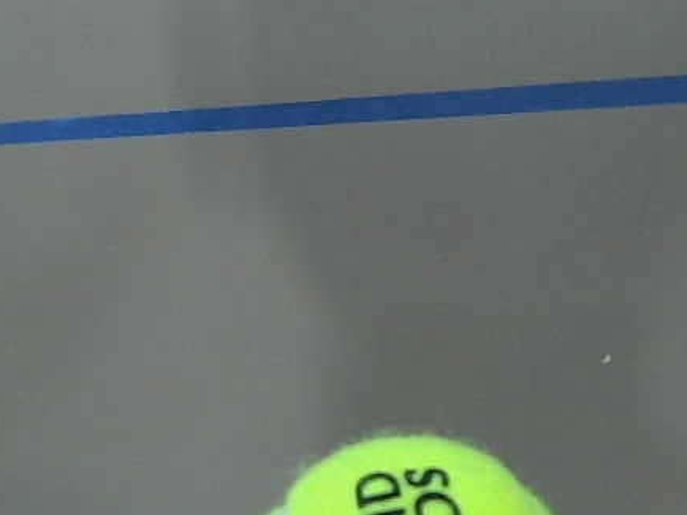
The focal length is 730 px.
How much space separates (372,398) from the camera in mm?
332

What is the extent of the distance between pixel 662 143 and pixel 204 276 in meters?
0.207

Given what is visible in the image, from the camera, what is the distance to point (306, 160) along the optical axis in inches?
12.81

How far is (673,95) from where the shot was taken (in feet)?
0.935

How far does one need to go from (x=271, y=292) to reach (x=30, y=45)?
0.171 m

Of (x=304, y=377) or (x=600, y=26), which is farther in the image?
(x=304, y=377)

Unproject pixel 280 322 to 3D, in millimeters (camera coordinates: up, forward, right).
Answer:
(-30, 337, -29)

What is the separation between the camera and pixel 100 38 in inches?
13.53

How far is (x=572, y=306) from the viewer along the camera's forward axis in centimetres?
30.6

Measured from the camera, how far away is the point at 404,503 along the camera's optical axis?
12.7 centimetres

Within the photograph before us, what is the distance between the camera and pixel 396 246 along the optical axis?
0.321 metres

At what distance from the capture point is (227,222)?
338mm

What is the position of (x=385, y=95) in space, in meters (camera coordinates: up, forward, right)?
(0.070, 0.313, 0.018)

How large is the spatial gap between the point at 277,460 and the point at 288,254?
96 mm

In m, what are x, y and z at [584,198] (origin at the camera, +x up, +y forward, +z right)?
(0.024, 0.299, 0.099)

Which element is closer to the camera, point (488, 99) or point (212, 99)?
point (488, 99)

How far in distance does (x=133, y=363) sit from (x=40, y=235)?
0.261 feet

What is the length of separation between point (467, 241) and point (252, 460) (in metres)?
0.144

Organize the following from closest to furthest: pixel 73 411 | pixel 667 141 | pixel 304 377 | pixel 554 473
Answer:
pixel 667 141
pixel 554 473
pixel 304 377
pixel 73 411

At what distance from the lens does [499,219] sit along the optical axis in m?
0.309

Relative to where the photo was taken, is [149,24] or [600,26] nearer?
[600,26]

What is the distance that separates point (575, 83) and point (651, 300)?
93 millimetres

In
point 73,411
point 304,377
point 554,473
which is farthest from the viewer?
point 73,411
